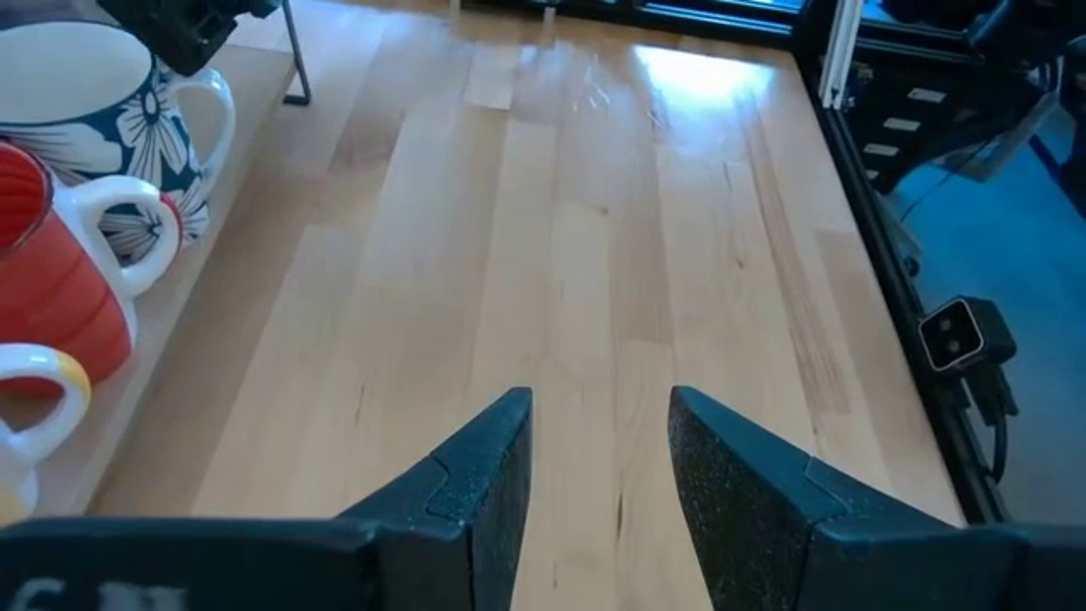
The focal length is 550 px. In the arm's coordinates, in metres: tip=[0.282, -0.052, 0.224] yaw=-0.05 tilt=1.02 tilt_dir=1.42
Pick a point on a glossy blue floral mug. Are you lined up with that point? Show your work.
Glossy blue floral mug: at (89, 90)
Going straight down, the gripper lands: below the image
Offset right in the image ≈ -0.218 m
Offset up in the image ≈ 0.186 m
Image right, in the arm's axes = (cos(yaw), sin(yaw)) = (cos(-0.05), sin(-0.05)) = (0.999, -0.050)
Image up, in the arm's axes = (-sin(yaw), cos(yaw)) = (0.050, 0.999)
Move = offset right × image right + offset up × image up = -0.218 × (0.999, -0.050) + 0.186 × (0.050, 0.999) = (-0.208, 0.197) m
New position = tip + move = (0.282, -0.052) + (-0.208, 0.197) = (0.074, 0.145) m
Distance to move = √((-0.208)² + 0.197²) = 0.286 m
Lined up (within 0.02 m)? 0.286 ≥ 0.02, so no
